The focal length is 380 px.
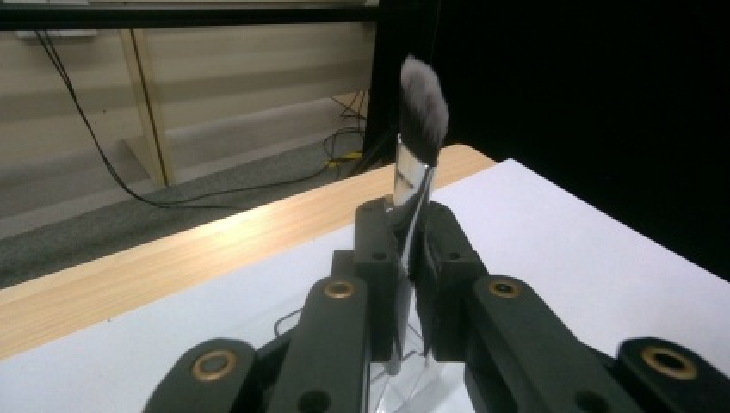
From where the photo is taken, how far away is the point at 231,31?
1.308 meters

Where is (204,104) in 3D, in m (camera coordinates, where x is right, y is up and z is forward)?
(-0.606, 0.384, 1.392)

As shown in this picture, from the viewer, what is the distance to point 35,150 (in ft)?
3.624

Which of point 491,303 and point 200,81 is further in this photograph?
point 200,81

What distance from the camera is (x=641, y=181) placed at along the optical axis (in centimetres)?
94.0

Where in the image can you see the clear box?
[405,391]

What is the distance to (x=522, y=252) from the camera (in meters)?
0.456

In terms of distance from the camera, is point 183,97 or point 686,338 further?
point 183,97

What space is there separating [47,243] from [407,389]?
1449mm

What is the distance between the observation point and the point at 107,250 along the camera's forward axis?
4.083 ft

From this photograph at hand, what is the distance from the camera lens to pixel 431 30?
1.336 m

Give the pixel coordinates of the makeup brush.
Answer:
(415, 155)

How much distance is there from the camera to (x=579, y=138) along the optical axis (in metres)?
1.042

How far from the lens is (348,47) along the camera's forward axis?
5.523 feet

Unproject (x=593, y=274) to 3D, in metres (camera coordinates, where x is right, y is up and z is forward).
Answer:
(0.270, -0.081, 0.441)

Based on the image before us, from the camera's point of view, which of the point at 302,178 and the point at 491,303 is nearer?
the point at 491,303

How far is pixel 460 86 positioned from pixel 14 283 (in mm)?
1556

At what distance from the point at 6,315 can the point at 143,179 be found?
136.1cm

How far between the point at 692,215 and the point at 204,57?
4.934 feet
